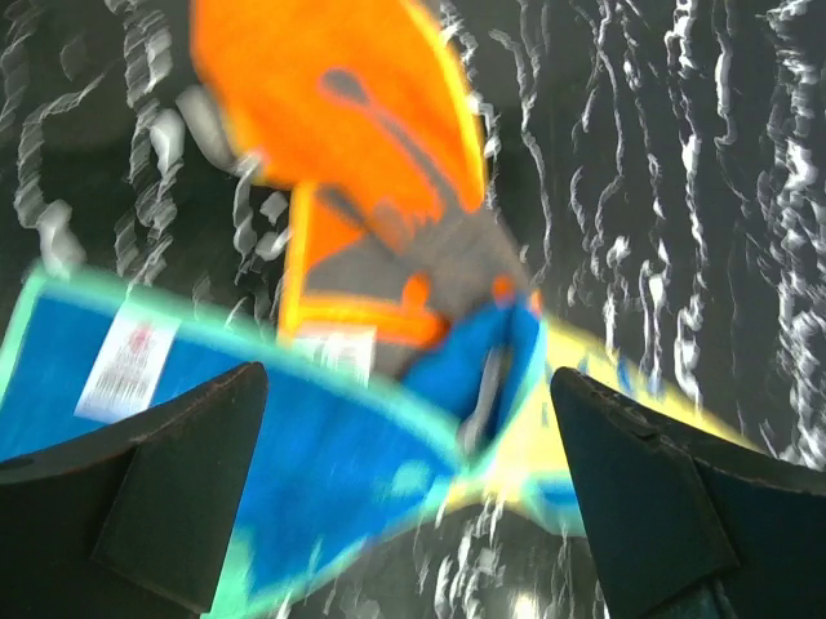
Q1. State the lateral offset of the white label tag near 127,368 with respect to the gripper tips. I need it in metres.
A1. 0.149m to the left

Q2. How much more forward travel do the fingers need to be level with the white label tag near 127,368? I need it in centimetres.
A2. about 6.5cm

